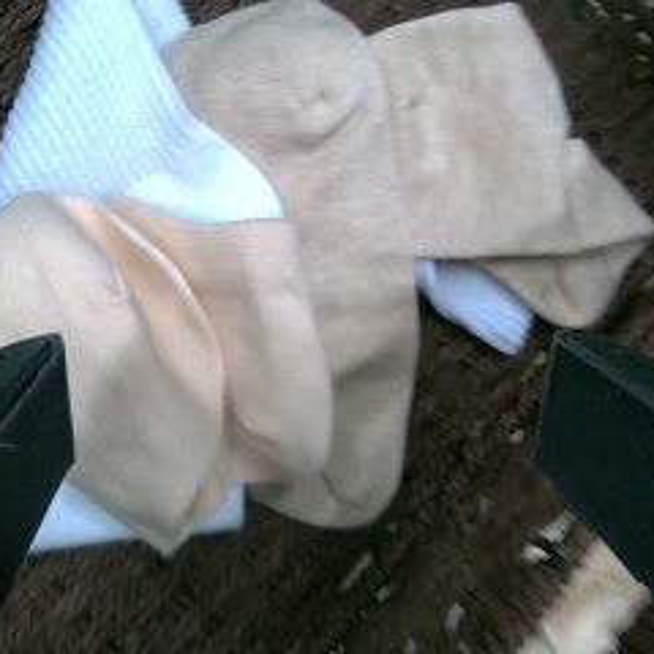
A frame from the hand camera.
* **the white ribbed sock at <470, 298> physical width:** 2 cm
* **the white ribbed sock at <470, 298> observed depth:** 20 cm
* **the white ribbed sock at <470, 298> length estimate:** 5 cm
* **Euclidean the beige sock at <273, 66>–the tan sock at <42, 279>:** 9 cm
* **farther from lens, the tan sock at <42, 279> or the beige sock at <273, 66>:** The beige sock
